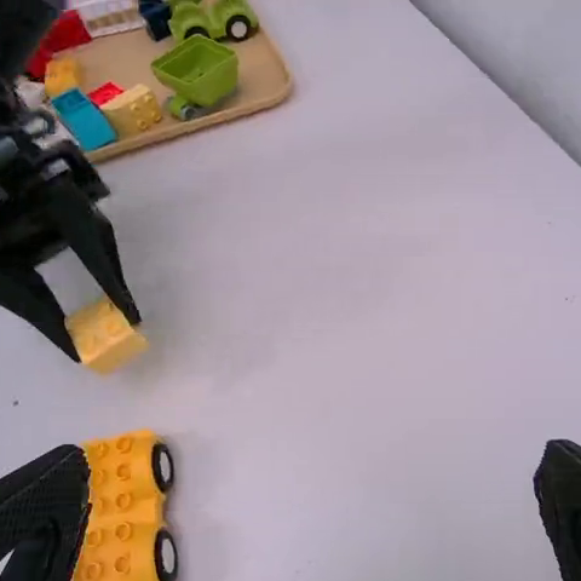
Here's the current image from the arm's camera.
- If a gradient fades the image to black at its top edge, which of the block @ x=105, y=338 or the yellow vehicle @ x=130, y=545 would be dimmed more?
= the block
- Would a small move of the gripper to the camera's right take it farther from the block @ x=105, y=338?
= yes
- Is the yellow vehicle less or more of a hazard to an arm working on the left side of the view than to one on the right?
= more
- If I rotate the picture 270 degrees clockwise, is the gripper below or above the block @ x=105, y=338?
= above
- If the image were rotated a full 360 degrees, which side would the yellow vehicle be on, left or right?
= left
